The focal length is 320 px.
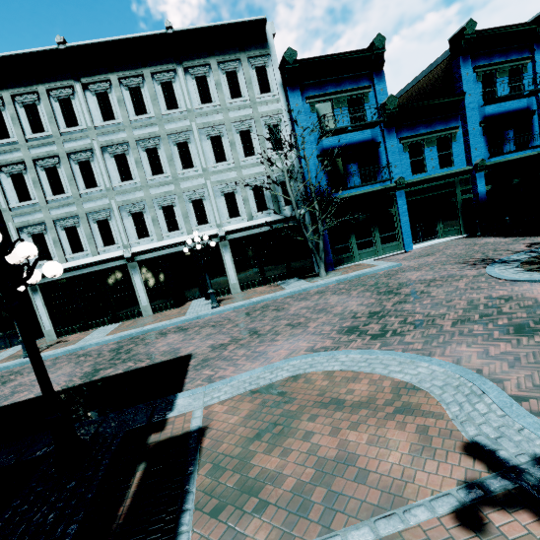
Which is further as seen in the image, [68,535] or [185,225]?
[185,225]

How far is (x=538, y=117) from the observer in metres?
19.8

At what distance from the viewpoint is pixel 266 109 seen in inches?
691

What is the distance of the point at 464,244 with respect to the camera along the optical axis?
17146 millimetres

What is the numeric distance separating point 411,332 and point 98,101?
1797cm

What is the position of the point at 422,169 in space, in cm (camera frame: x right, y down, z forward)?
(902, -585, 1900)

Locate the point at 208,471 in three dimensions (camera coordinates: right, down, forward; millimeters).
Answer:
(-795, 2617, 3937)

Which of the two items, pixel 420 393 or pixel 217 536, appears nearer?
pixel 217 536

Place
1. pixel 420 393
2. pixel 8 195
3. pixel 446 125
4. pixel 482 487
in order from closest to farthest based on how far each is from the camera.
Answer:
1. pixel 482 487
2. pixel 420 393
3. pixel 8 195
4. pixel 446 125

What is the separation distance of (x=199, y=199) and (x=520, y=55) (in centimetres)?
2073

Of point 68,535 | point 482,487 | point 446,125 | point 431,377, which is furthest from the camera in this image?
point 446,125

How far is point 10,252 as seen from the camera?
14.7 ft

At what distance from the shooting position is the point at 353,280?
14.6m

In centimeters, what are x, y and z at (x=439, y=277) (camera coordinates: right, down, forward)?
(621, 31, 1149)

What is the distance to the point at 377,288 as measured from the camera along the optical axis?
12.0m

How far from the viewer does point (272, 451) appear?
401 centimetres

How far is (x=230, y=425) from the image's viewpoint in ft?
15.9

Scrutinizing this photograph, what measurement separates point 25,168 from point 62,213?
2.74m

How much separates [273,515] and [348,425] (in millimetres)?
1582

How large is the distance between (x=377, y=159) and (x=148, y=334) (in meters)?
15.4

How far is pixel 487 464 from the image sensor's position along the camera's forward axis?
122 inches

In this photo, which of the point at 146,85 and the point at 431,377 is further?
the point at 146,85

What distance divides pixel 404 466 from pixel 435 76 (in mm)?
24334
